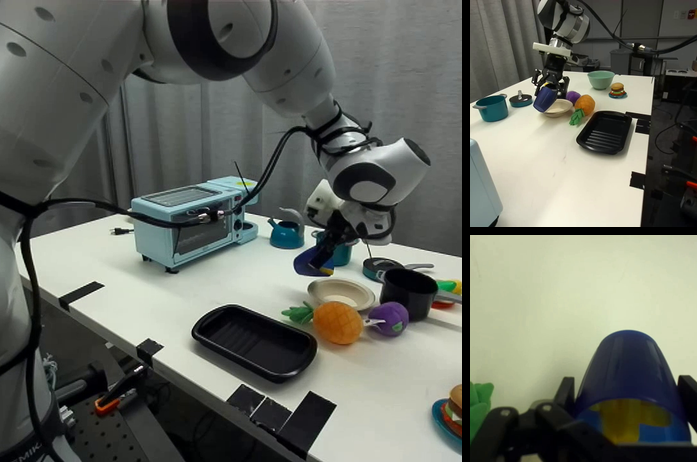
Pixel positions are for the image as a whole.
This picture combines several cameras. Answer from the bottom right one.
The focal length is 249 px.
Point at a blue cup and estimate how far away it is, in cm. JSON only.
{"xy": [629, 369], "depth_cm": 14.7}
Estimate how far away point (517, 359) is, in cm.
25.5
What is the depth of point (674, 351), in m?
0.30
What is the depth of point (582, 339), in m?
0.28
